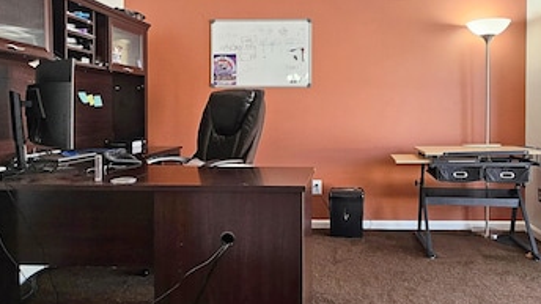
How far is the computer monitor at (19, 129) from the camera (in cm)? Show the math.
Edges: (15, 91), (22, 169)
Physical span ≈ 33.8 cm
Apparent span = √((22 − 15)² + (169 − 91)²) = 78 px
Focal length ≈ 390 px
Distance from the camera = focal length × physical span ÷ apparent span = 390 × 33.8 ÷ 78 = 169.0 cm
